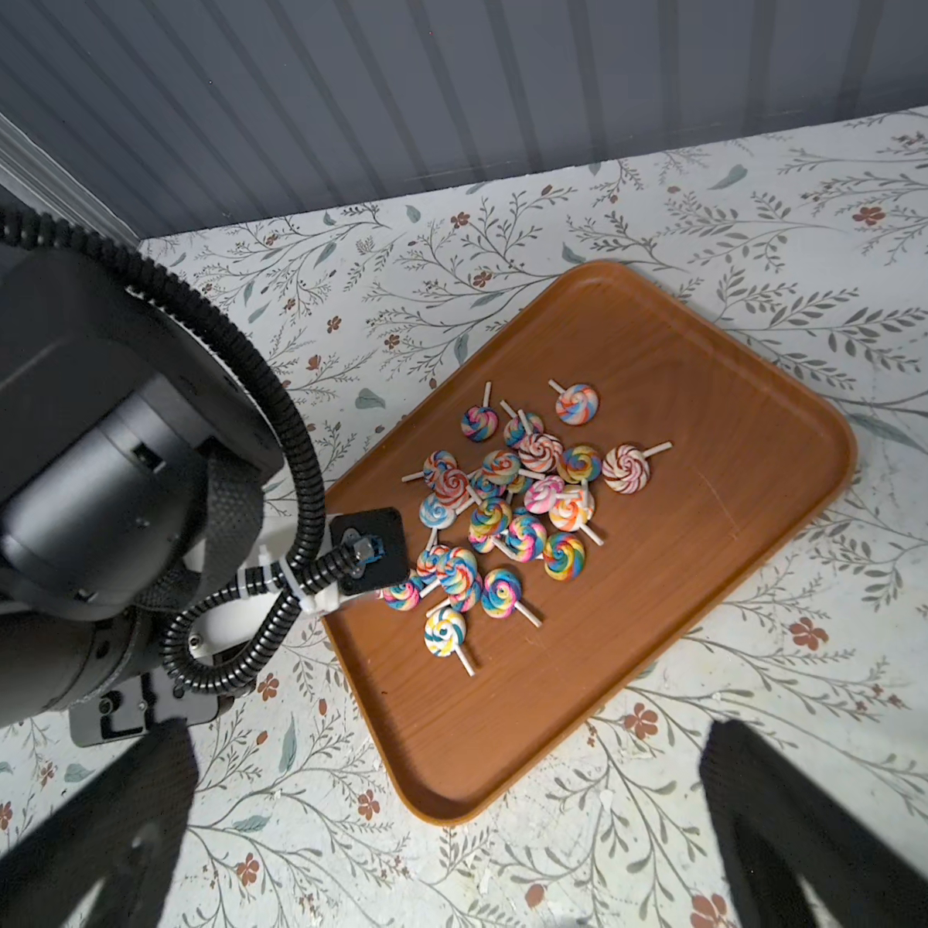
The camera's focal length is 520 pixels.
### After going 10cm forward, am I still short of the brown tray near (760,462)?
yes

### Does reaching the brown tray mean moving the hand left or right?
right

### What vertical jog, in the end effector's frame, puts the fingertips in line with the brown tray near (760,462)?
4.3cm down

